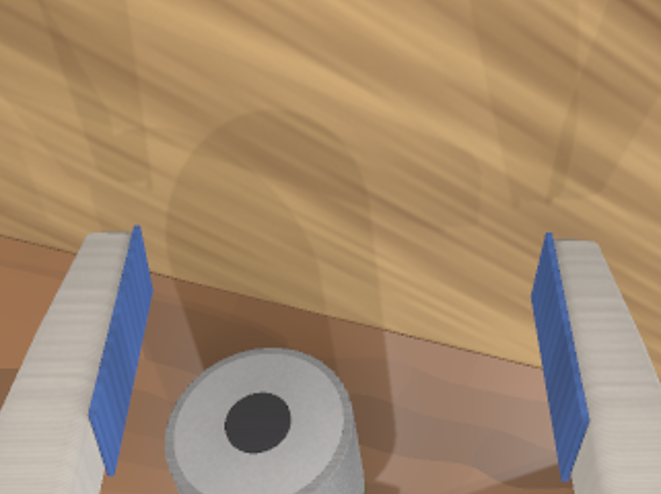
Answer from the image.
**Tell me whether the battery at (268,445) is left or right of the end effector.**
left

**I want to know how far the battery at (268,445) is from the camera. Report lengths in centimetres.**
15.7 cm

